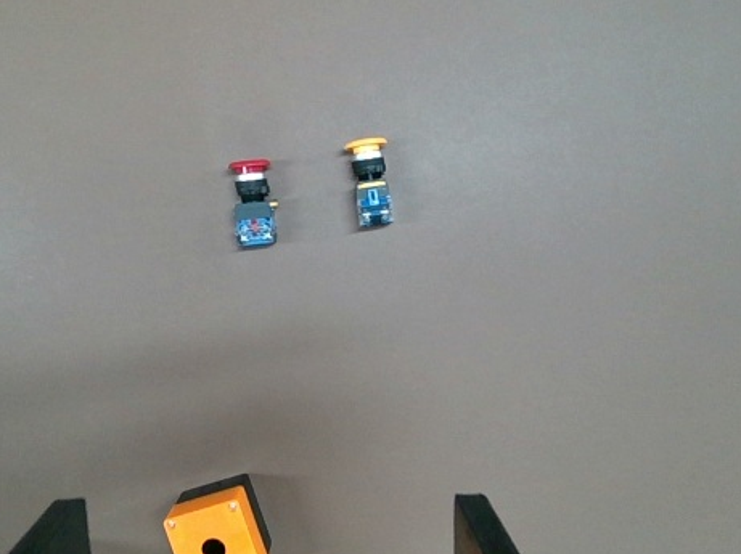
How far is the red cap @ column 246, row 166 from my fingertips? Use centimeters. 43.4 cm in a straight line.
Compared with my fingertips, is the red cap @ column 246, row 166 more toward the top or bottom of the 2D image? The red cap @ column 246, row 166 is nearer the top of the 2D image than the fingertips.
